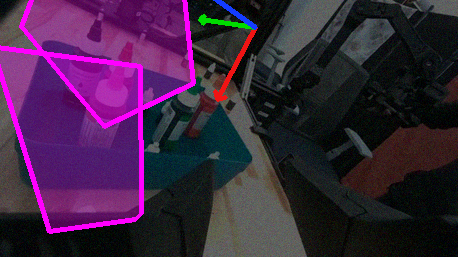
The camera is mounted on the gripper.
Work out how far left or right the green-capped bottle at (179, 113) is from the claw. Left by 3.2 inches.
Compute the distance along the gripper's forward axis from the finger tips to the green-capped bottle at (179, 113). Roughly 8.2 inches.
